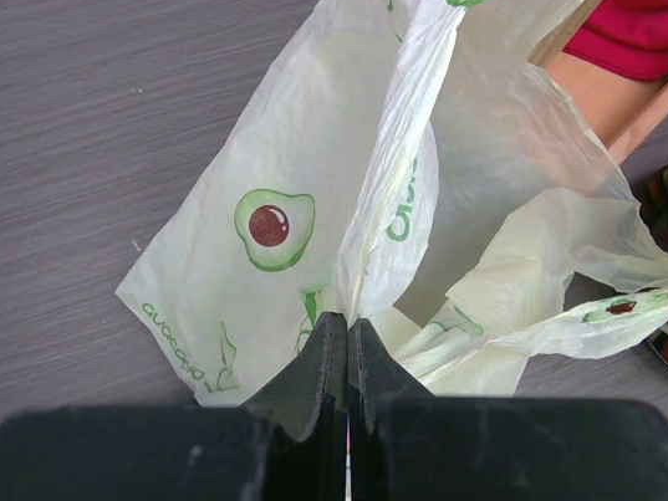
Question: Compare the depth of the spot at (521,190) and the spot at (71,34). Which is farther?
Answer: The spot at (71,34)

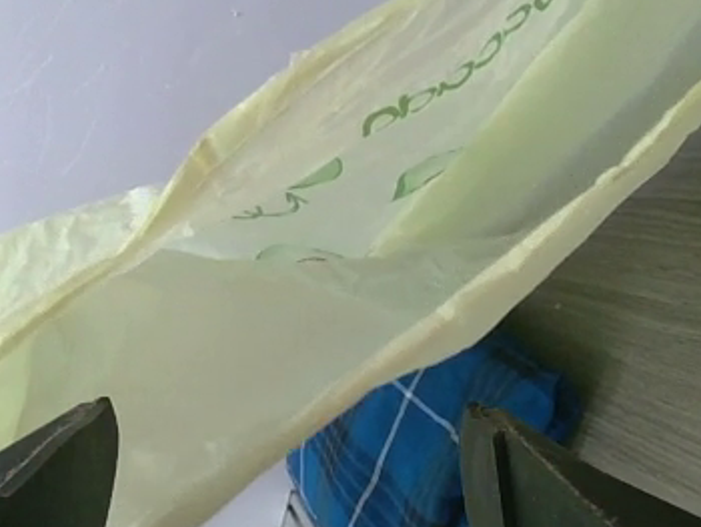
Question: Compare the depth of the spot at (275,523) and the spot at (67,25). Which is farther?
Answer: The spot at (275,523)

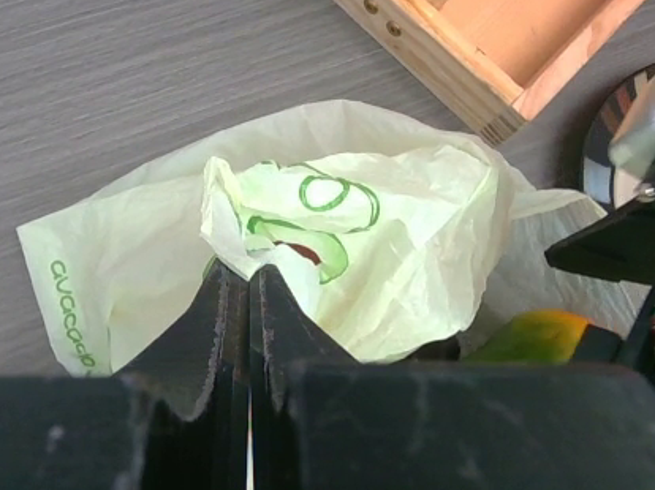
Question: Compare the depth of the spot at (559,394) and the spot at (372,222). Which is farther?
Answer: The spot at (372,222)

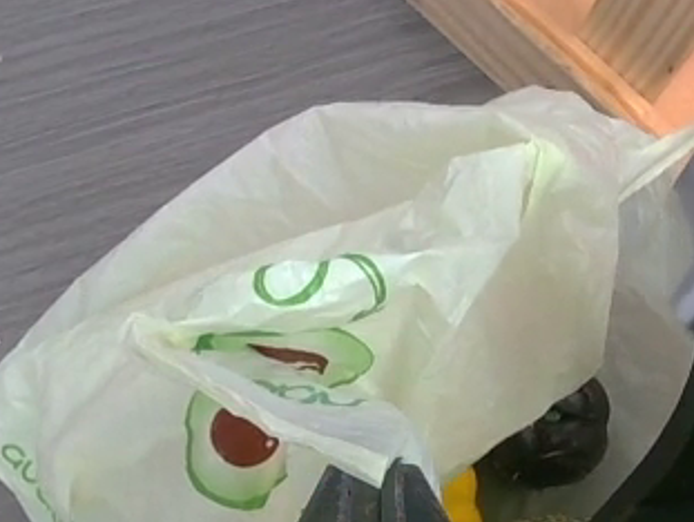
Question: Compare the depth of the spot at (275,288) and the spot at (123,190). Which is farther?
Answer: The spot at (123,190)

